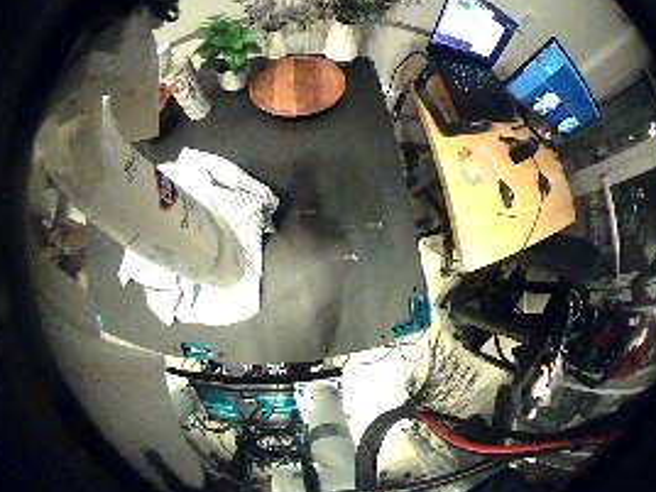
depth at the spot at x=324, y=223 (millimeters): 392
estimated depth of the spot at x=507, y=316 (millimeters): 963
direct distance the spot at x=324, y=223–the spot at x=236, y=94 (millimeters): 460
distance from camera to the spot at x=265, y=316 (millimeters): 375
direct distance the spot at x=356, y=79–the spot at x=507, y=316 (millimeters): 1782
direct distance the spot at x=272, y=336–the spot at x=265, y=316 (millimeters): 45
